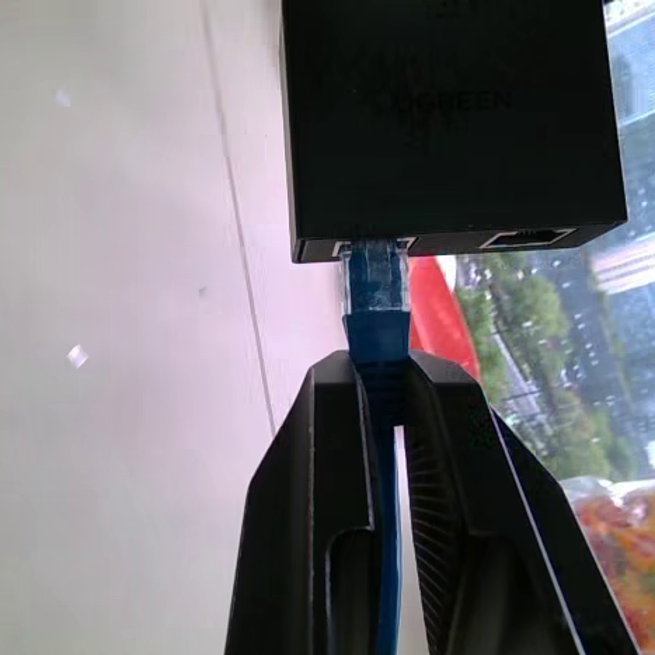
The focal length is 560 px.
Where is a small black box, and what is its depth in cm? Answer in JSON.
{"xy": [452, 122], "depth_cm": 9.0}
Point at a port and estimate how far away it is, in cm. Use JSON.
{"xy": [530, 237], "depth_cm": 9.5}
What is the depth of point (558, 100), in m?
0.09
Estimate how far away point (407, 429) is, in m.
0.09
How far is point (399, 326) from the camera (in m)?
0.09
